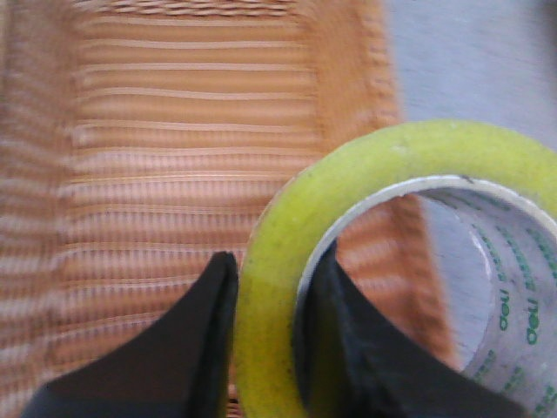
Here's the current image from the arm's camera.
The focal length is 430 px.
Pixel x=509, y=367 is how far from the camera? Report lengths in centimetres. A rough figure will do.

14 centimetres or so.

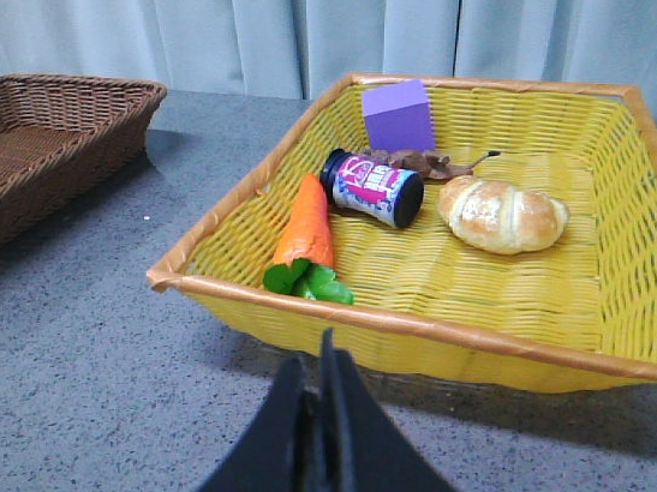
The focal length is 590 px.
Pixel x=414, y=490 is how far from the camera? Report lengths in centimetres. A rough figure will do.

7 centimetres or so.

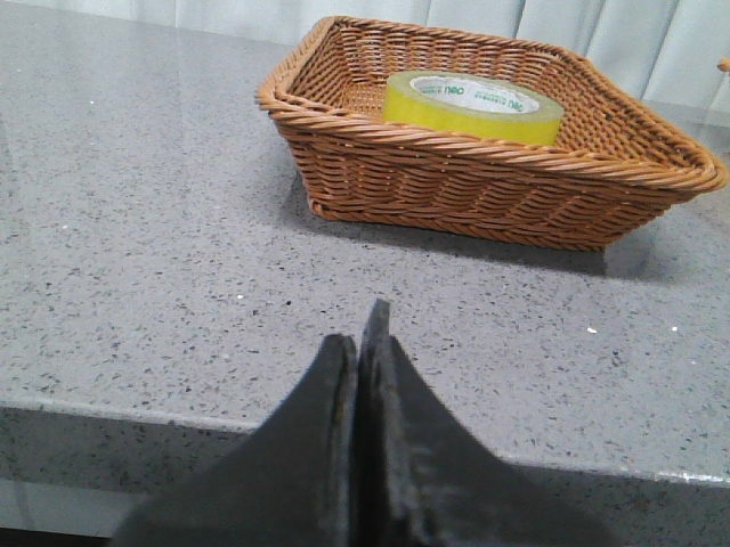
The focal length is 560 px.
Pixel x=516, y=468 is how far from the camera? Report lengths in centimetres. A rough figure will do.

19 centimetres or so.

